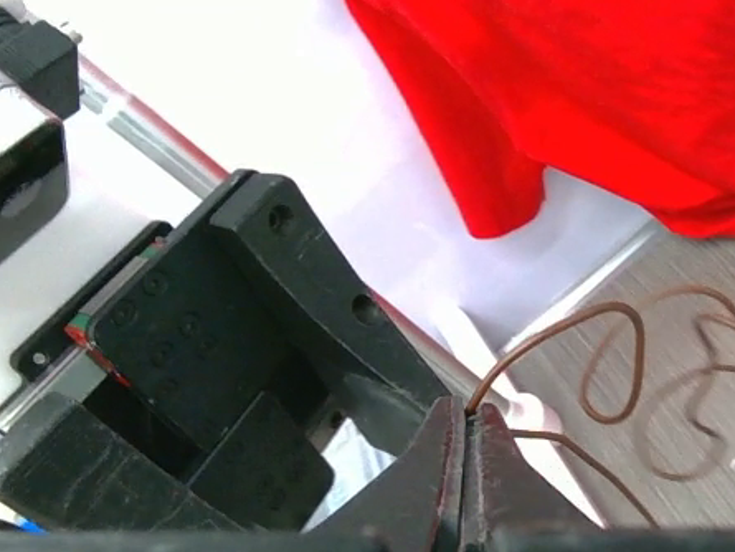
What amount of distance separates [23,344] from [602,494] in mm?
409

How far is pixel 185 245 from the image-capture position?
0.582 feet

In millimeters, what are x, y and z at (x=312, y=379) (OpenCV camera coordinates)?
(-15, 29, 205)

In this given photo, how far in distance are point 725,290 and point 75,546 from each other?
0.547 metres

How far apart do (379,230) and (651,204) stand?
0.240m

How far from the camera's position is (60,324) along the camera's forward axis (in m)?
0.171

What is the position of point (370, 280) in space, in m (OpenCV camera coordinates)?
(0.006, 0.005, 0.675)

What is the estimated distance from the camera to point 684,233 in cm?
54.0

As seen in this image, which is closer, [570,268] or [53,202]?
[53,202]

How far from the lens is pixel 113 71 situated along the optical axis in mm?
558

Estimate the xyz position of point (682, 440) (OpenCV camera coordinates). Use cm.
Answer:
(21.3, 11.1, 45.1)

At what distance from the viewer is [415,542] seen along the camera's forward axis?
74 mm

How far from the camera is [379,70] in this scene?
23.10 inches

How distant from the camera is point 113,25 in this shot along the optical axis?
0.544m

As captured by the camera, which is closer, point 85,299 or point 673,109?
point 85,299

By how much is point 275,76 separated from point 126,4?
4.29 inches

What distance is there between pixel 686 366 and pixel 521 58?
0.820ft

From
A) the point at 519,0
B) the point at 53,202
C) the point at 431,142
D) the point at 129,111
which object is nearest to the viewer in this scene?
the point at 53,202

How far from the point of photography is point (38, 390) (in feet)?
0.539

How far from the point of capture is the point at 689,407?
46.3 cm

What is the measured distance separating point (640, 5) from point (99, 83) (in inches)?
11.73

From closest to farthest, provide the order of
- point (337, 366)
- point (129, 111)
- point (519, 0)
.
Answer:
point (337, 366)
point (129, 111)
point (519, 0)

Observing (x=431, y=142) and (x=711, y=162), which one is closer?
(x=711, y=162)
